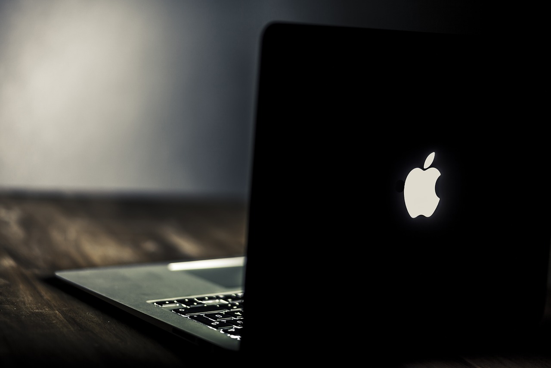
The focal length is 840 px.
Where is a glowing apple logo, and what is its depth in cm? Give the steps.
Location: (421, 189)
Edges: (416, 216), (428, 155)
Size in pixels = sqrt((428 - 416)^2 + (216 - 155)^2) = 62 px
Actual size ≈ 5.4 cm
Distance = focal length * actual size / size in pixels = 840 * 5.4 / 62 = 73.2 cm
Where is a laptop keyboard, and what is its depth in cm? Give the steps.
Location: (210, 310)
Edges: (149, 301), (242, 317)
Size in pixels = sqrt((242 - 149)^2 + (317 - 301)^2) = 94 px
Actual size ≈ 8.4 cm
Distance = focal length * actual size / size in pixels = 840 * 8.4 / 94 = 75.1 cm
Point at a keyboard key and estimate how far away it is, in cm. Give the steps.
Location: (198, 309)
Edges: (172, 311), (224, 308)
Size in pixels = sqrt((224 - 172)^2 + (311 - 308)^2) = 52 px
Actual size ≈ 4.6 cm
Distance = focal length * actual size / size in pixels = 840 * 4.6 / 52 = 74.3 cm
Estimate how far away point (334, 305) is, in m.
0.675
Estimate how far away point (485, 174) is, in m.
0.756
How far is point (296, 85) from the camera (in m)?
0.646
